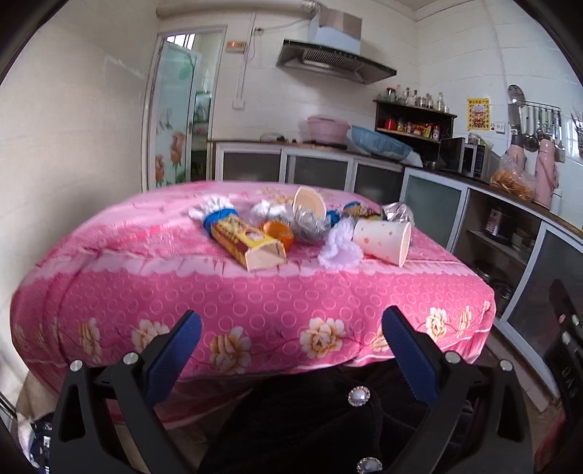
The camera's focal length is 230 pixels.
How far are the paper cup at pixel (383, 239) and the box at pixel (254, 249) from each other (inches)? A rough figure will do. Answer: approx. 7 inches
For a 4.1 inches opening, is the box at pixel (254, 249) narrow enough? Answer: yes
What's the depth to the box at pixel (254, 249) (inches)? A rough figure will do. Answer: approx. 10 inches
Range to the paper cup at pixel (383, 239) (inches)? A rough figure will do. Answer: approx. 12 inches
